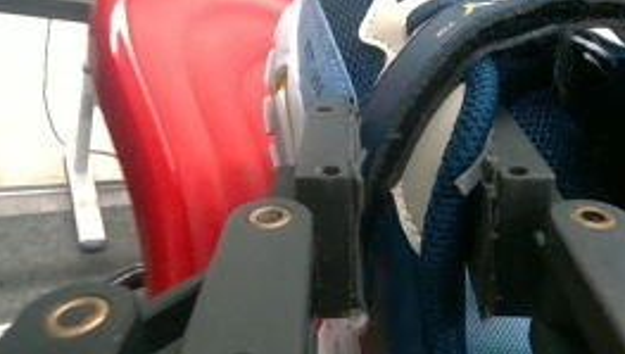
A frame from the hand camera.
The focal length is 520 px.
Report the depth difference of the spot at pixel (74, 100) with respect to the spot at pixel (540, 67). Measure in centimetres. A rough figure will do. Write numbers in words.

one hundred fifty-six centimetres

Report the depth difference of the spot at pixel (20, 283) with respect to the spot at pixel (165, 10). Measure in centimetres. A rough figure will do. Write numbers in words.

one hundred seventeen centimetres

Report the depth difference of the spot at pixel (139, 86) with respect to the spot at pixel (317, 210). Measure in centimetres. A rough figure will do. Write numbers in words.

twelve centimetres

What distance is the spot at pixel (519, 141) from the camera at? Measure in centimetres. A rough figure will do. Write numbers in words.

nine centimetres

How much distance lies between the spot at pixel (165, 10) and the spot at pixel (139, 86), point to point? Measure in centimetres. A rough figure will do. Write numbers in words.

four centimetres

